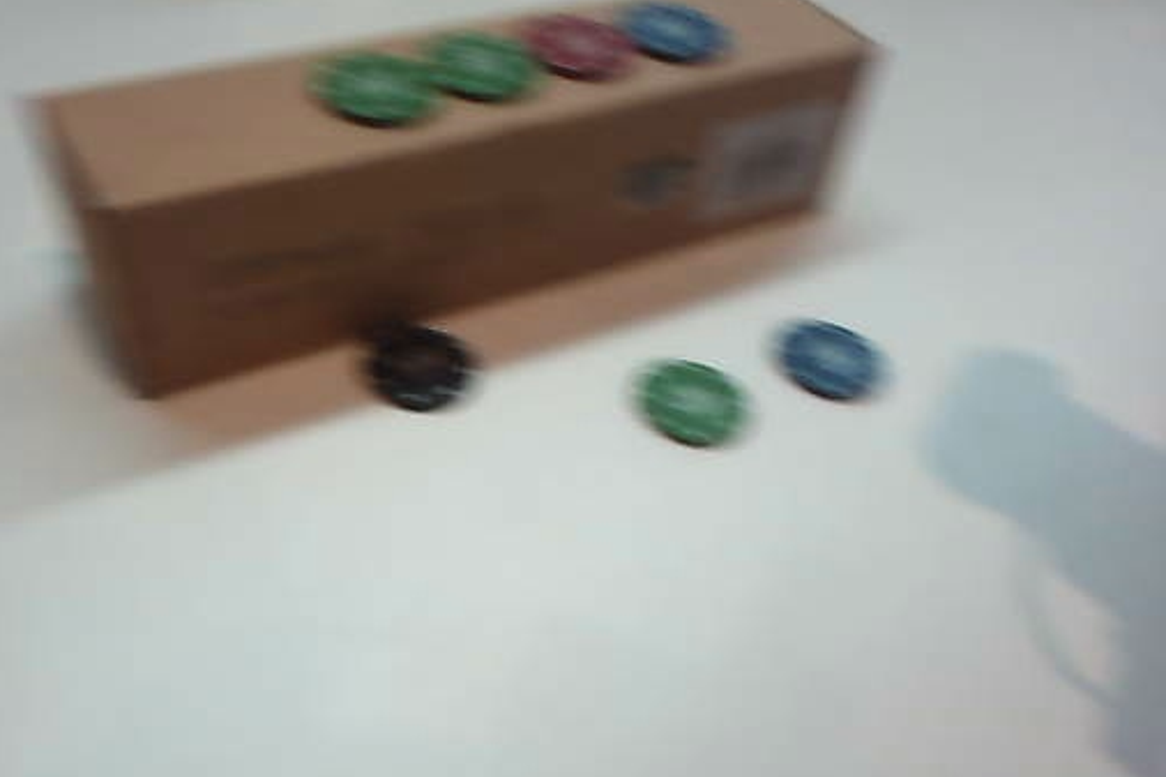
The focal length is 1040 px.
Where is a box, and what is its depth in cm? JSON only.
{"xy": [256, 227], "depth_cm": 30.2}
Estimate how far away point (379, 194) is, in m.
0.315
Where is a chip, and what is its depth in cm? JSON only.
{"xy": [692, 402], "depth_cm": 34.9}
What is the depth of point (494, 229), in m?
0.348
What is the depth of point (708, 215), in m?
0.396
